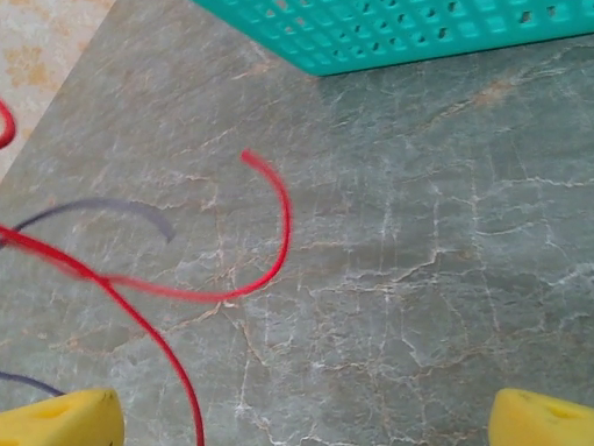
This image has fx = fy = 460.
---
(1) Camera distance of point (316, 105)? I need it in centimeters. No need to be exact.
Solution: ~25 cm
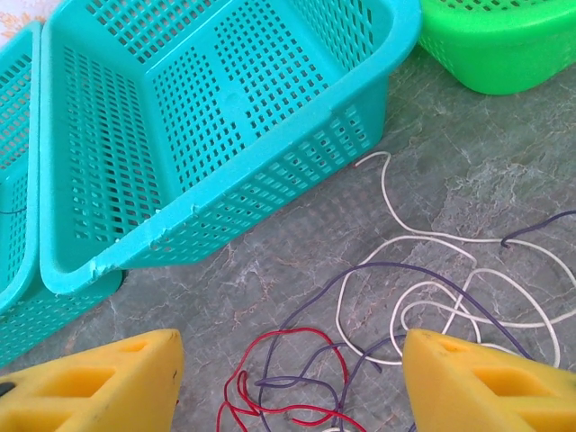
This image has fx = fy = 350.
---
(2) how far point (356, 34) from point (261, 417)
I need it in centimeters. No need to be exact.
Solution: ~26 cm
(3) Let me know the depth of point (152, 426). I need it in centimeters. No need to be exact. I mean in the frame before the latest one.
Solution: ~21 cm
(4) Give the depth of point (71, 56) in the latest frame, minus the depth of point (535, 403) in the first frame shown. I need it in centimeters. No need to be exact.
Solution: 29 cm
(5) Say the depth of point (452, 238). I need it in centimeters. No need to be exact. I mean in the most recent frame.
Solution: ~22 cm
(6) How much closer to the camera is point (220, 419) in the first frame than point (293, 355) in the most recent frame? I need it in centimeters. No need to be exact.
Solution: 5 cm
